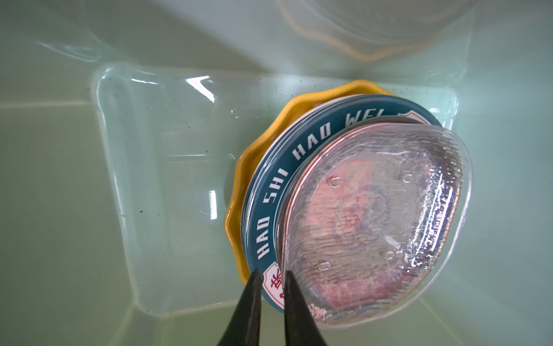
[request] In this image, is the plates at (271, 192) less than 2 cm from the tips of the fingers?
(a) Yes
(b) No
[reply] (b)
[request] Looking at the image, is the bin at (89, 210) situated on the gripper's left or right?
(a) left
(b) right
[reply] (a)
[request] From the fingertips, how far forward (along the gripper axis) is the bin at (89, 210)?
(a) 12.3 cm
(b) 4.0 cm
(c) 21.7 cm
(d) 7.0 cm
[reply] (b)
